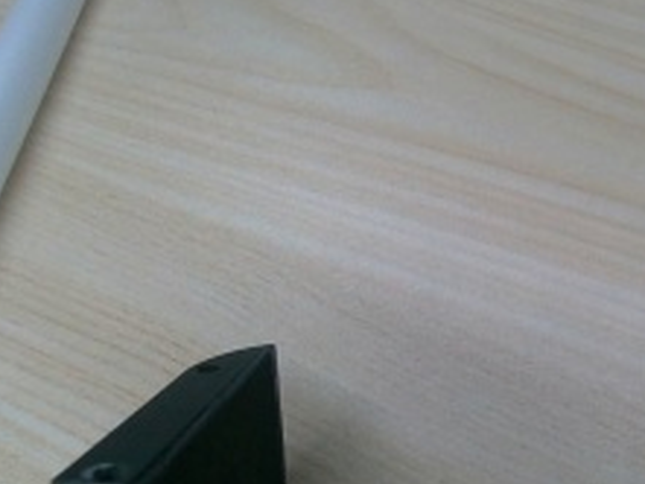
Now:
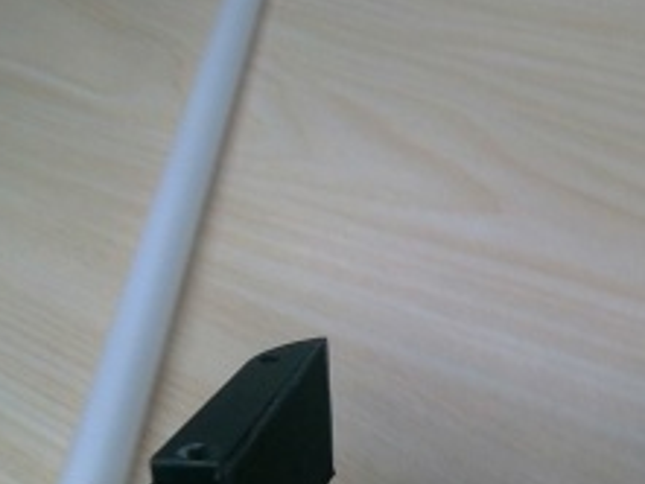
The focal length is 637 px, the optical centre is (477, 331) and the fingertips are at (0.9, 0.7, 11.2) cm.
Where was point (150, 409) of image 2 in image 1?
out of view
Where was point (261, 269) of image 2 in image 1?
[114, 145]
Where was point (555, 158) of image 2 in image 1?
[460, 35]
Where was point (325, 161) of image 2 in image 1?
[199, 34]
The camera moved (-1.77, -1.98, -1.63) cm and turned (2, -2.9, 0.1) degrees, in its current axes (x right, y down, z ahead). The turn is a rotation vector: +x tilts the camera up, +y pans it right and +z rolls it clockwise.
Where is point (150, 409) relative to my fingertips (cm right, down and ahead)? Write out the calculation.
In image 1: out of view, so can't triangulate
Depth by eye ~ 13.8 cm
Right of the camera = (x - centre x) * depth / focal length = (150 - 477) * 13.8 / 637 = -7.1 cm
Down from the camera = (y - centre y) * depth / focal length = (409 - 331) * 13.8 / 637 = 1.7 cm
Offset = (right, down, depth) - fingertips = (-7.1, 1.7, 13.8) - (0.9, 0.7, 11.2) = (-8.0, 1.0, 2.6) cm
Between the fingers? no
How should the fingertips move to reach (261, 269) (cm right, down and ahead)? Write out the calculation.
In image 1: (114, 145)
Lens distortion: small
Corrected for the turn = (114, 145) rotated by (-2, 2.9, -0.1) degrees = (158, 174)
Shift in x = 158 - 261 = -103 px
Pixels from centre = 158 - 477 = -319 px
Depth = (focal length * move right - pixels from centre * move ahead) / shift = (637 * (-1.77) - (-319) * (-1.63)) / (-103) = (-1127.49 - 519.97) / (-103) = -1647.46 / (-103) = 16.0 cm
Right of the camera = (x - centre x) * depth / focal length = (261 - 477) * 16.0 / 637 = -5.4 cm
Down from the camera = (y - centre y) * depth / focal length = (269 - 331) * 16.0 / 637 = -1.6 cm
Offset = (right, down, depth) - fingertips = (-5.4, -1.6, 16.0) - (0.9, 0.7, 11.2) = (-6.3, -2.3, 4.8) cm
Between the fingers? no
